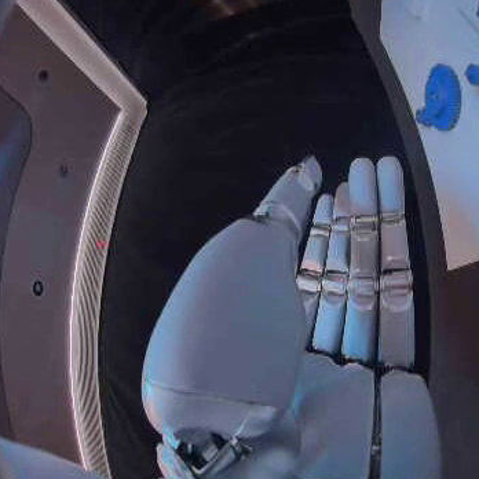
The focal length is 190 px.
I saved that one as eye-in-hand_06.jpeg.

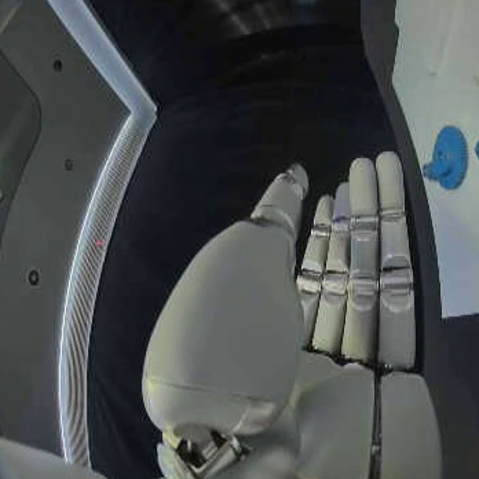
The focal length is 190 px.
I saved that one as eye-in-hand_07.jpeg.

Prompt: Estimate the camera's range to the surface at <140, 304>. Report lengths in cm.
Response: About 99.4cm.

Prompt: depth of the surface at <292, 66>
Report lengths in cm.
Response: About 96.9cm.

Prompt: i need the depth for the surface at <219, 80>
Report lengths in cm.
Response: About 127.4cm.

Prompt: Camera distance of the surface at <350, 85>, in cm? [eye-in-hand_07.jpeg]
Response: About 75.1cm.

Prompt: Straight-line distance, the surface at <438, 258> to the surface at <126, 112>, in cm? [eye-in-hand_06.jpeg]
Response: About 206.5cm.

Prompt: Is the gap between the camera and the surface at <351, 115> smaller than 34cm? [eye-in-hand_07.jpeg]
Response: No.

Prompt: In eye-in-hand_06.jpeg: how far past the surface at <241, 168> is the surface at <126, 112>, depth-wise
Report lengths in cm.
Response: About 58.7cm.

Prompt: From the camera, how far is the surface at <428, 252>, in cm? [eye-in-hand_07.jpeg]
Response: About 19.2cm.

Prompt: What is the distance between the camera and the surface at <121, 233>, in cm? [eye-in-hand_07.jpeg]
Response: About 130.3cm.

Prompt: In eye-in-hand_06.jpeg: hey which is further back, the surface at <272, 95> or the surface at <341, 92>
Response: The surface at <272, 95>.

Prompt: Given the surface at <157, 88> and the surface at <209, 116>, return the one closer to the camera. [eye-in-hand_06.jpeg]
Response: The surface at <209, 116>.

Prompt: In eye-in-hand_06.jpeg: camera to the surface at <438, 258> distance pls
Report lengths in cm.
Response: About 16.2cm.

